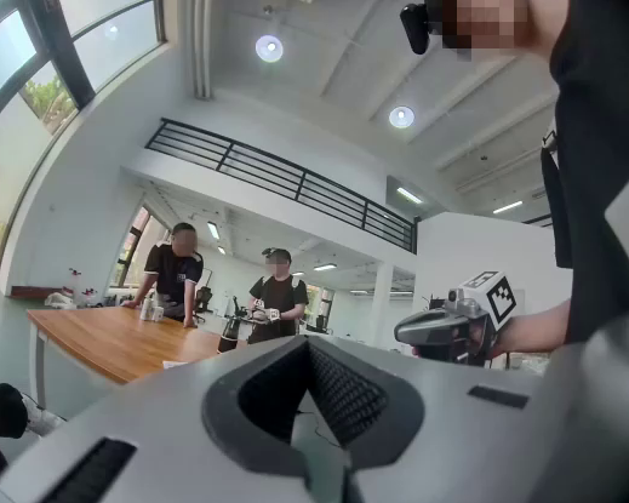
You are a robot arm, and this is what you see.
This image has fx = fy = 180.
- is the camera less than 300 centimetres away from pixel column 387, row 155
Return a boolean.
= False
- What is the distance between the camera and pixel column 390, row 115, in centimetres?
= 309
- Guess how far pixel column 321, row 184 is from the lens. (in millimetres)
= 3548
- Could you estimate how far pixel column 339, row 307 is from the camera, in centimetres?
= 652
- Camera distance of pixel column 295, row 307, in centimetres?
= 163
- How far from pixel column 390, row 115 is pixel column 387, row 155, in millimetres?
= 1252
